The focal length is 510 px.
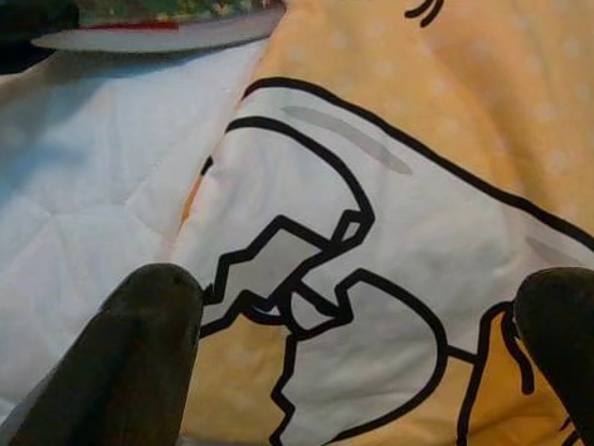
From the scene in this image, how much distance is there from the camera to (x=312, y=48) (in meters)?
0.286

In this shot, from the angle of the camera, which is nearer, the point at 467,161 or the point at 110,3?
the point at 467,161

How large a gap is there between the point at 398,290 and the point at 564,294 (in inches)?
7.14

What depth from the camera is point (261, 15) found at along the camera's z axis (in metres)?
0.331

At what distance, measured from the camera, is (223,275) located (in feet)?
0.827

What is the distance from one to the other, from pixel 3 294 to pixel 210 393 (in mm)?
112

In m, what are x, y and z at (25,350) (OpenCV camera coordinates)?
(-0.133, 0.063, 0.259)

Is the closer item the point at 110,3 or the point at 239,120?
the point at 239,120

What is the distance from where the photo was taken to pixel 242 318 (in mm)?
255

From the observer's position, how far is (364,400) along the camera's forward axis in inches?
11.24

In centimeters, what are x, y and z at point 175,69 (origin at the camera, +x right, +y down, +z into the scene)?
(-7.2, -9.0, 31.1)

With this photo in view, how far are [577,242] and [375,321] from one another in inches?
4.40

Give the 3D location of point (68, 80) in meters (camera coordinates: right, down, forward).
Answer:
(-0.129, -0.080, 0.301)

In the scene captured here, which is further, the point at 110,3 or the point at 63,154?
the point at 110,3

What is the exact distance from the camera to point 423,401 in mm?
289

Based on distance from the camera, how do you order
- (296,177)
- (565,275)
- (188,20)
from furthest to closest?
(188,20)
(296,177)
(565,275)

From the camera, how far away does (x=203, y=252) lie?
252mm

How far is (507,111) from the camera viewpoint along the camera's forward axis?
268 mm

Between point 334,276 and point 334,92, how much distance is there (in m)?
0.098

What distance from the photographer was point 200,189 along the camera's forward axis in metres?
0.262

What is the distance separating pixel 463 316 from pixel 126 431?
239 mm

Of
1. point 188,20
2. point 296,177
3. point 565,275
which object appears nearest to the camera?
point 565,275

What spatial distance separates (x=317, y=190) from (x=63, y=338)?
0.478 ft
